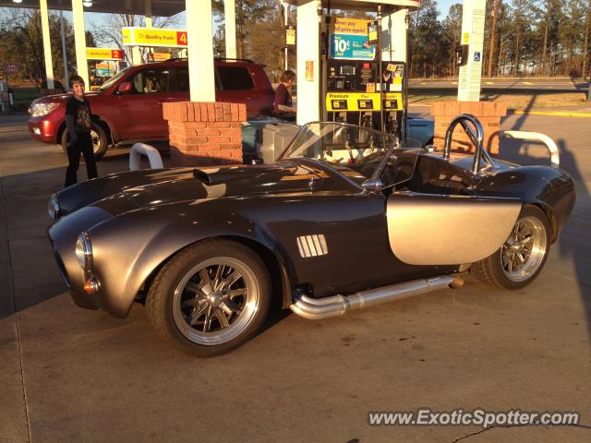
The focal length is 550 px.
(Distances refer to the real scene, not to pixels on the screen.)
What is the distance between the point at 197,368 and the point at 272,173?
157 cm

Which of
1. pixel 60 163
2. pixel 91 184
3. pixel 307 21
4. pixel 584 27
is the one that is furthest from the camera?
pixel 584 27

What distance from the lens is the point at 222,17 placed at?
54844 millimetres

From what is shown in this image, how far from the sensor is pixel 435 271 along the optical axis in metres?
4.16

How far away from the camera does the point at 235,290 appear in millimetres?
3457

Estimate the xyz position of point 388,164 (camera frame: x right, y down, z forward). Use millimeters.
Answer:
(687, -420, 4059)

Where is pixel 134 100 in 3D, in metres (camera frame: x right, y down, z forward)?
(-3.39, -2.56, 11.54)

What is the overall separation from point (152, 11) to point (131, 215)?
2638cm

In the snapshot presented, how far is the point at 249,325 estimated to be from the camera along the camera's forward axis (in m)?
3.47

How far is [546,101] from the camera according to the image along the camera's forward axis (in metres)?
27.5

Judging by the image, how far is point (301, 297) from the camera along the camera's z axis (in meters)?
3.53

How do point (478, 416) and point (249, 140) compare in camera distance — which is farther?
point (249, 140)

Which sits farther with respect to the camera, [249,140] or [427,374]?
[249,140]

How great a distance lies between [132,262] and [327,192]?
139 cm

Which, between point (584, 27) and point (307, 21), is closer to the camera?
point (307, 21)

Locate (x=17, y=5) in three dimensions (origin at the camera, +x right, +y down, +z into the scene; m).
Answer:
(-13.04, -10.10, 25.67)

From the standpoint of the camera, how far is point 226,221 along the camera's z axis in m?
3.29

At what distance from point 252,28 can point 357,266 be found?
2128 inches

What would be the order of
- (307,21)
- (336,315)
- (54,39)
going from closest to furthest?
(336,315), (307,21), (54,39)

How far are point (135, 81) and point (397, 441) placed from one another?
34.8 feet

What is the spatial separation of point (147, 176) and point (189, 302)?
1384 millimetres

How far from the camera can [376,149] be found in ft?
13.7

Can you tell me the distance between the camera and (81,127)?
781 centimetres
